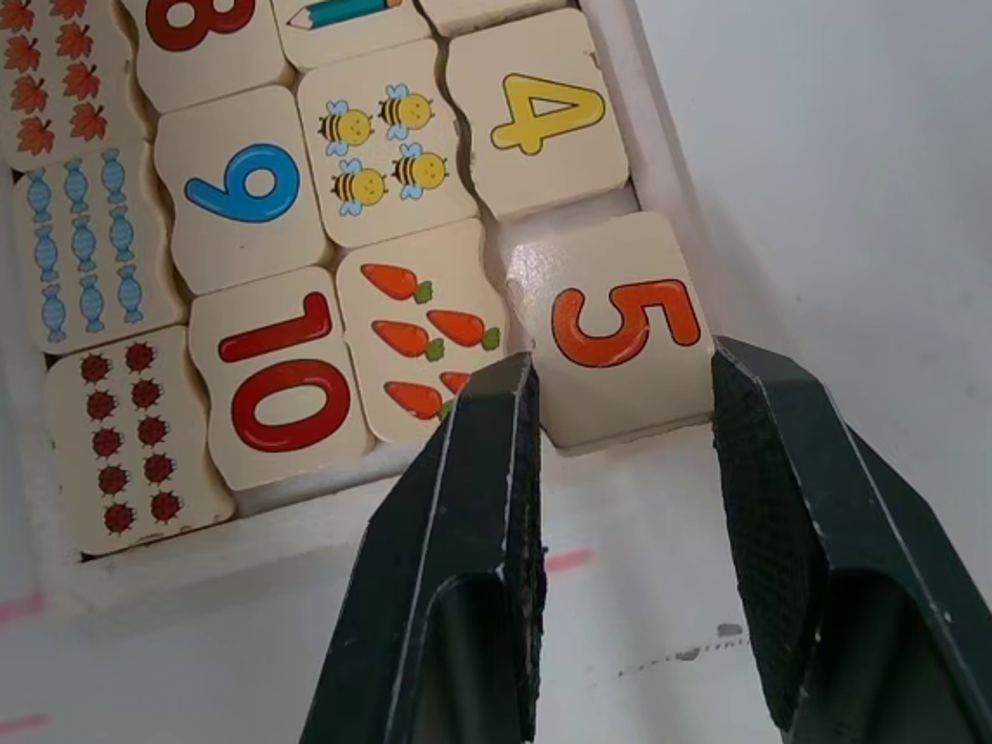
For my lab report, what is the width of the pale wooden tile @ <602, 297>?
25 millimetres
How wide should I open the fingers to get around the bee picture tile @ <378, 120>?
27 millimetres
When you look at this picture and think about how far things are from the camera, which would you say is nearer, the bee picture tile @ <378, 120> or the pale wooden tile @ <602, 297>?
The pale wooden tile
